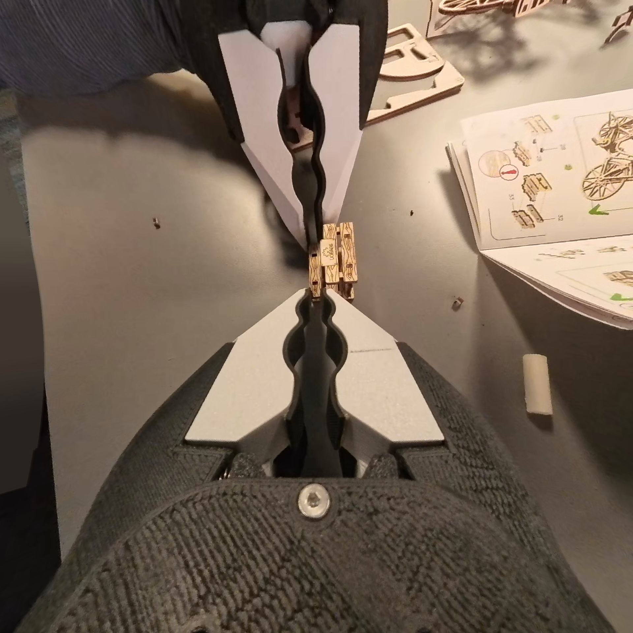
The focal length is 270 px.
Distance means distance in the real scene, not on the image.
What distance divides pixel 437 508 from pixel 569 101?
0.24 meters

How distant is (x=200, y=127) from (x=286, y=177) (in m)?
0.14

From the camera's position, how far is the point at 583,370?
0.13 m

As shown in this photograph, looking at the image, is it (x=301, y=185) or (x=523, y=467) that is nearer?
(x=523, y=467)

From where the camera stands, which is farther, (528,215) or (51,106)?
(51,106)

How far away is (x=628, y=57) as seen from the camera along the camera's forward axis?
0.646 feet

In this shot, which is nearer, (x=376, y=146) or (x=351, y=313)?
(x=351, y=313)

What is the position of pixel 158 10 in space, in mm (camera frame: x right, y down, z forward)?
(-100, -193, 167)

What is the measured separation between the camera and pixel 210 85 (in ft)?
0.40

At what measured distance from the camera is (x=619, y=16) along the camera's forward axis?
0.19 meters

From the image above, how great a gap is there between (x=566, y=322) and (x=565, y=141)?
108mm

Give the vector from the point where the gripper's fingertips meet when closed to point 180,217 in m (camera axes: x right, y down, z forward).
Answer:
(-0.097, -0.057, 0.036)

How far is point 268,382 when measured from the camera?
0.08 meters

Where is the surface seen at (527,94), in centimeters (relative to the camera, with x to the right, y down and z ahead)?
(15.5, -16.4, 19.5)

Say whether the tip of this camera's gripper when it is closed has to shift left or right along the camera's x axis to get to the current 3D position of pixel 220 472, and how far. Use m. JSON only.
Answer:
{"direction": "left", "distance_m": 0.021}

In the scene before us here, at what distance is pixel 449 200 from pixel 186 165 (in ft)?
0.64

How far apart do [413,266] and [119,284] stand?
0.19 metres

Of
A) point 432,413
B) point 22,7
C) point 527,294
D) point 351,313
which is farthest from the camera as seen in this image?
point 22,7

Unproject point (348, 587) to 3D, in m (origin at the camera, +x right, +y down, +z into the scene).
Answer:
(0.005, 0.041, 0.040)

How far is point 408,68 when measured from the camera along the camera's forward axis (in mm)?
212

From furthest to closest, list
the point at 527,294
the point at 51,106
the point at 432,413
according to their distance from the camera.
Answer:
the point at 51,106 > the point at 527,294 > the point at 432,413

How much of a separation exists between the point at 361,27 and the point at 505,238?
130 millimetres

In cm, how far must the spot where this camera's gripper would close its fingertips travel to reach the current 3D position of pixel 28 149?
29.0

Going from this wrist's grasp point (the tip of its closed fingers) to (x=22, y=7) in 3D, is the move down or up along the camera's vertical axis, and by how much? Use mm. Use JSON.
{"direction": "up", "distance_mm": 197}

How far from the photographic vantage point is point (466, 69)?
0.689 ft

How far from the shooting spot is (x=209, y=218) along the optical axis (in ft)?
0.61

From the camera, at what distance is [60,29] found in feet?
0.62
